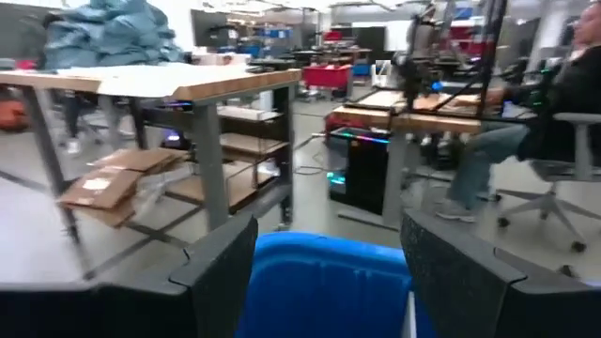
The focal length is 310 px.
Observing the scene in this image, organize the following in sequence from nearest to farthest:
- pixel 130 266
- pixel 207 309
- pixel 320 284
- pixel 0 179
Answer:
pixel 207 309 → pixel 320 284 → pixel 130 266 → pixel 0 179

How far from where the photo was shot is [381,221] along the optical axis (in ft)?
6.594

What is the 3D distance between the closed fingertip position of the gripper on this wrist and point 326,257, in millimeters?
123

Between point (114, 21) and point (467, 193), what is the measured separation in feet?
6.725

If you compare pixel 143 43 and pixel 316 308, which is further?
pixel 143 43

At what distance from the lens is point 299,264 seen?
227mm

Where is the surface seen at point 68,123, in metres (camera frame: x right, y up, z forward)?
(-2.242, 0.460, 2.875)

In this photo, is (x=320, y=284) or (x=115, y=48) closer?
(x=320, y=284)

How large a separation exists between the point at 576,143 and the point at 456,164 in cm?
148.0

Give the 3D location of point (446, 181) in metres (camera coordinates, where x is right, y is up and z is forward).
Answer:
(1.204, -0.084, 2.537)

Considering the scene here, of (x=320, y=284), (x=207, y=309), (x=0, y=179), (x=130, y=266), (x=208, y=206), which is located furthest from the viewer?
(x=0, y=179)

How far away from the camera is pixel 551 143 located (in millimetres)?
1362

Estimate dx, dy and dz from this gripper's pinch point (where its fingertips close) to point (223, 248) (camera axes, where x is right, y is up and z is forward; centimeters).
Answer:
(-2.9, 0.0, -3.6)

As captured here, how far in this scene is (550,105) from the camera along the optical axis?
4.319ft

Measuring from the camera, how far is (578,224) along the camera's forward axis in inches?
77.07

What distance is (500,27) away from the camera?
144.5 centimetres

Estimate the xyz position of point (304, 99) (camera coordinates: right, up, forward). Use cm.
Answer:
(3.4, 123.4, 517.6)

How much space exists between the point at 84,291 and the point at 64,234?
246.2 centimetres

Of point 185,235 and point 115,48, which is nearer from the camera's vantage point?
point 115,48

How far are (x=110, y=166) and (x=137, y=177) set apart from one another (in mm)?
263

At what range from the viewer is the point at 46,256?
5.738 ft

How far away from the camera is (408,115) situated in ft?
5.335

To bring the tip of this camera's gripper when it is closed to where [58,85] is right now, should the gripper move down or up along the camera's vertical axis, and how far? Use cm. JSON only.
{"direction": "up", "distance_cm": 34.9}

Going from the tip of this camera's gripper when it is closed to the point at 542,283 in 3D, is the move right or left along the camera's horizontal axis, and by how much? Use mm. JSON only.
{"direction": "right", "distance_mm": 35}

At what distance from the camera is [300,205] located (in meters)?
2.261

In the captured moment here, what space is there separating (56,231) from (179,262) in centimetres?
250.9

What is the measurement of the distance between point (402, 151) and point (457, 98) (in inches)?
18.97
